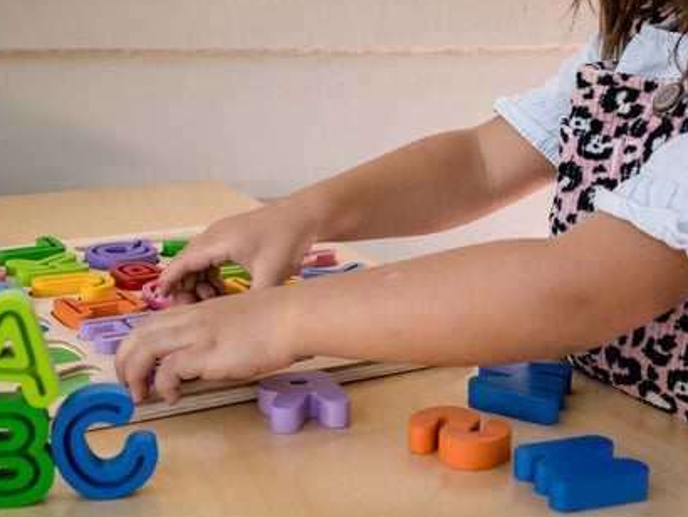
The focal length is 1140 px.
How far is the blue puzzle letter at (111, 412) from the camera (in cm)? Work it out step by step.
Endpoints: (104, 382), (104, 500)
Real size: about 5.6 cm
Size in the image = 500 - 382 = 118 px
Distance from the camera = focal length * real size / size in the image = 1140 * 5.6 / 118 = 54.1 cm
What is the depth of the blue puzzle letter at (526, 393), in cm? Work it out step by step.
Endpoints: (467, 390), (570, 393)
Real size: about 6.1 cm
Size in the image = sqrt((570 - 467)^2 + (393 - 390)^2) = 103 px
Distance from the camera = focal length * real size / size in the image = 1140 * 6.1 / 103 = 67.5 cm
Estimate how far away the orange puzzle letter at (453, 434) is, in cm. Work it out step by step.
Endpoints: (408, 430), (511, 446)
Real size: about 5.6 cm
Size in the image = sqrt((511 - 408)^2 + (446 - 430)^2) = 104 px
Distance from the camera = focal length * real size / size in the image = 1140 * 5.6 / 104 = 61.4 cm
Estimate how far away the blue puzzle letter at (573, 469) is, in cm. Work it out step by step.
Endpoints: (517, 480), (642, 462)
Real size: about 6.3 cm
Size in the image = sqrt((642 - 517)^2 + (480 - 462)^2) = 126 px
Distance from the camera = focal length * real size / size in the image = 1140 * 6.3 / 126 = 57.0 cm
